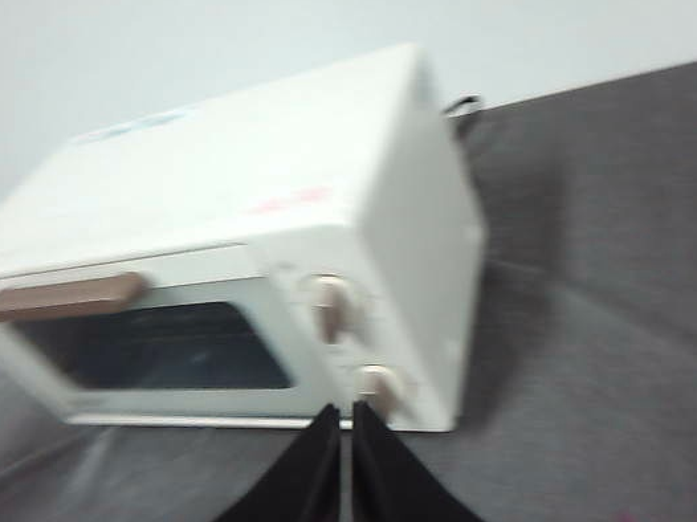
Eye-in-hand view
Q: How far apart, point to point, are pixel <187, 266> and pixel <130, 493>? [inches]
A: That's roughly 9.7 inches.
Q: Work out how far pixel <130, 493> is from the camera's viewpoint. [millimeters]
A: That's 478 millimeters.
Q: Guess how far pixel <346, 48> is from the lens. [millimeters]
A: The camera is 713 millimeters from pixel <346, 48>.
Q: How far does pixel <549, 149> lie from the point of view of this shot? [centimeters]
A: The depth is 62.5 centimeters.
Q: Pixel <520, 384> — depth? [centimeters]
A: Estimated at 42.0 centimeters.
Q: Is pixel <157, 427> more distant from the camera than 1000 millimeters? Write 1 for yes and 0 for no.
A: 0
